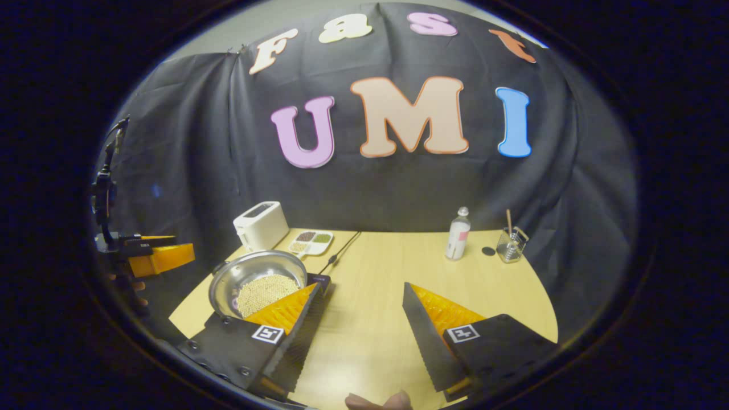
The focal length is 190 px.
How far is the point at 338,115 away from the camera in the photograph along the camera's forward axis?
0.546 metres

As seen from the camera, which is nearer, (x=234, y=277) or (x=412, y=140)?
(x=234, y=277)

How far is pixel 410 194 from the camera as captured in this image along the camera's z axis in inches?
25.34

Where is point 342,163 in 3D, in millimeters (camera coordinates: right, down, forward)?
(-80, -188, 636)

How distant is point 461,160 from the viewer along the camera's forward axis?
538 millimetres

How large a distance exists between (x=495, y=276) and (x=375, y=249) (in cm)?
43.7

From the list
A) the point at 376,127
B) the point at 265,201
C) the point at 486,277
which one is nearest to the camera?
the point at 486,277

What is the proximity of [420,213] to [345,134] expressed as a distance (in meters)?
0.425

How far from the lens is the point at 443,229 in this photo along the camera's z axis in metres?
0.687

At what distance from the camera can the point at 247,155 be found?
0.594 m

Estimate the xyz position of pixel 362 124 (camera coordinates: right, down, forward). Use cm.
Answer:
(-0.8, -31.9, 55.0)

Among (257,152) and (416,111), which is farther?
(257,152)

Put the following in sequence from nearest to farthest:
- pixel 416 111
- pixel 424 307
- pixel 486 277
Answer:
pixel 424 307, pixel 486 277, pixel 416 111

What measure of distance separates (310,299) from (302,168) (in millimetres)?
645

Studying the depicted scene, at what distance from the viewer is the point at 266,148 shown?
0.600m

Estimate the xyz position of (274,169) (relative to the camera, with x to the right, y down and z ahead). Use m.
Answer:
(-0.365, -0.183, 0.656)

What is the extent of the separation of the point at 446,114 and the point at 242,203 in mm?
891

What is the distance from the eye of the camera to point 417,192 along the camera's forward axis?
634mm

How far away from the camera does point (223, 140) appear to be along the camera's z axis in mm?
518

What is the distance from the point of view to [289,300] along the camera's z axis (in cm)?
10.9

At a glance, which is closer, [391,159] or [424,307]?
[424,307]

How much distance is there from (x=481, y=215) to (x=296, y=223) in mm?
808

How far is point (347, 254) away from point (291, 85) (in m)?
0.753
